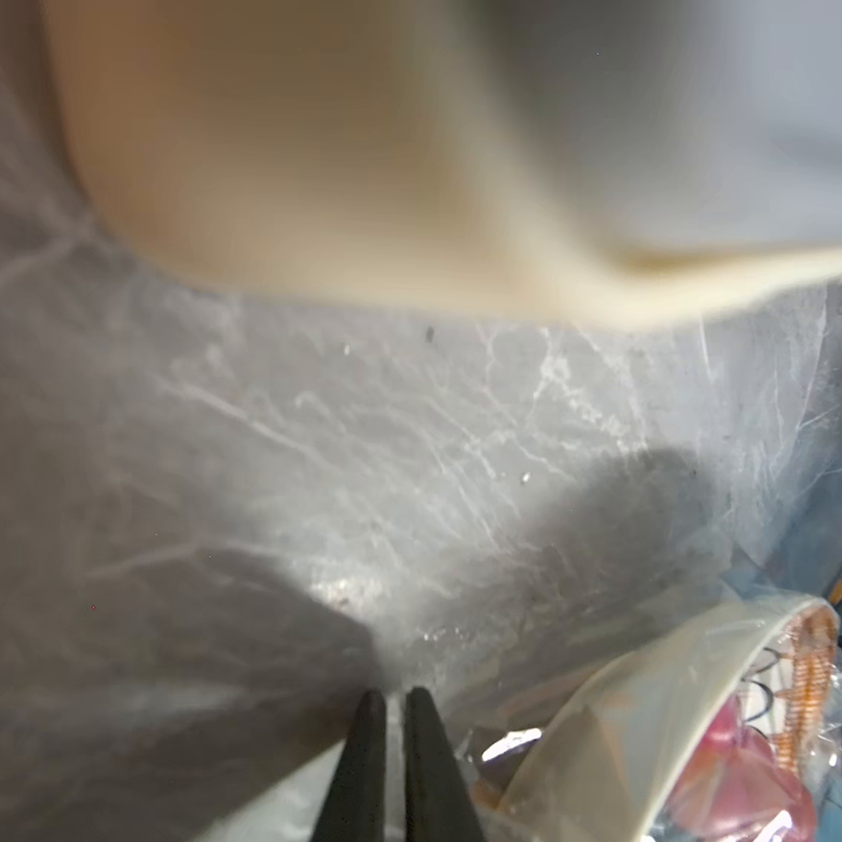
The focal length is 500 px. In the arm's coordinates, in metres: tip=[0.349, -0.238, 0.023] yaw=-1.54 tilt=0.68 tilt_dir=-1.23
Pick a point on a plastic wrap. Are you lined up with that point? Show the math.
Plastic wrap: pixel (674, 764)
Where the gripper would land if lowered vertically: (382, 695)
Error right in the image ≈ 0.039 m
Error up in the image ≈ -0.007 m
Image right, in the arm's axes = (cos(yaw), sin(yaw)) = (cos(-1.54), sin(-1.54)) = (0.031, -1.000)
Image up, in the arm's axes = (-sin(yaw), cos(yaw)) = (1.000, 0.031)
Move = error right × image right + error up × image up = 0.039 × (0.031, -1.000) + (-0.007) × (1.000, 0.031) = (-0.006, -0.039) m
Target = tip + move = (0.349, -0.238) + (-0.006, -0.039) = (0.343, -0.277) m
Length of the move = √((-0.006)² + (-0.039)²) = 0.039 m
Lined up (within 0.02 m)? 0.039 ≥ 0.02, so no
